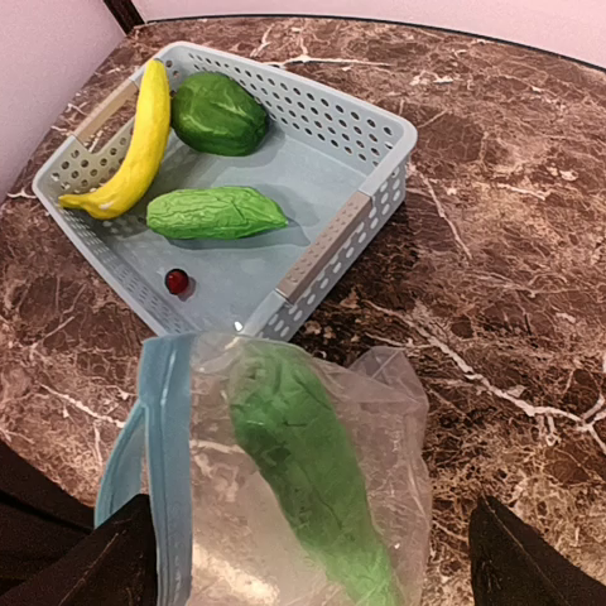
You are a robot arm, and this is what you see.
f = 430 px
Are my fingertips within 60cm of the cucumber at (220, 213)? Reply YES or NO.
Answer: YES
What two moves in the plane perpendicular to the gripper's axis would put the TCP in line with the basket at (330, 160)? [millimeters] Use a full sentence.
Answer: Aligning the claw with the basket at (330, 160) in the gripper's frame takes 12mm to the right and 42mm up.
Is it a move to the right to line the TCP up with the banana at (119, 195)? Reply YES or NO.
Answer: NO
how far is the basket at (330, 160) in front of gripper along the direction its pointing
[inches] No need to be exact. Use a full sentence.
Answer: The basket at (330, 160) lies ahead of the gripper tips, along the gripper axis, by 13in.
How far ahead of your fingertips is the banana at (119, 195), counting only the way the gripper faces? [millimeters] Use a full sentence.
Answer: Only counting the approach direction, the banana at (119, 195) is forward of the fingertip plane by 299mm.
